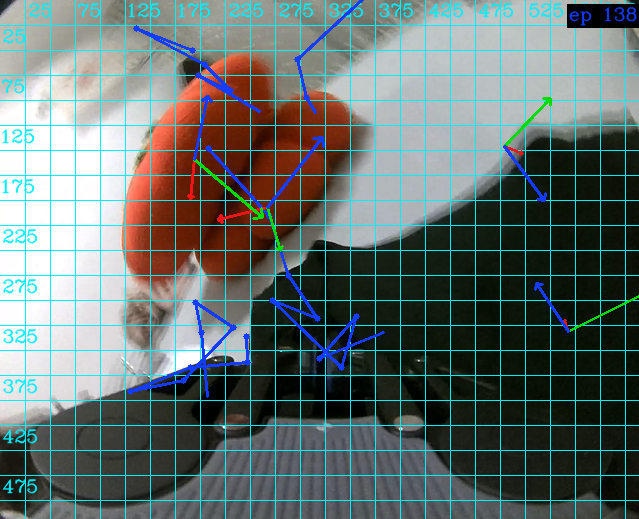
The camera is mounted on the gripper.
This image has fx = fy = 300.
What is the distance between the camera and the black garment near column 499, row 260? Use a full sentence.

The black garment near column 499, row 260 has a depth from the camera of 11.7 cm.

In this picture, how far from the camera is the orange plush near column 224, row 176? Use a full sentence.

The z-distance from the camera to the orange plush near column 224, row 176 is 30.7 cm.

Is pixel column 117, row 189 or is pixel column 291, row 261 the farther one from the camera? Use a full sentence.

Between pixel column 117, row 189 and pixel column 291, row 261, the one lying at greater depth is pixel column 117, row 189.

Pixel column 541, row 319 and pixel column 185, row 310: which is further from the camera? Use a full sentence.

Comparing how far pixel column 541, row 319 and pixel column 185, row 310 are from the camera, the farther is pixel column 185, row 310.

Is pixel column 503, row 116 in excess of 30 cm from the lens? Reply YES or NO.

NO.

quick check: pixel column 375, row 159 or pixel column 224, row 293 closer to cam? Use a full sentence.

For pixel column 375, row 159 versus pixel column 224, row 293, closer to the camera is pixel column 375, row 159.

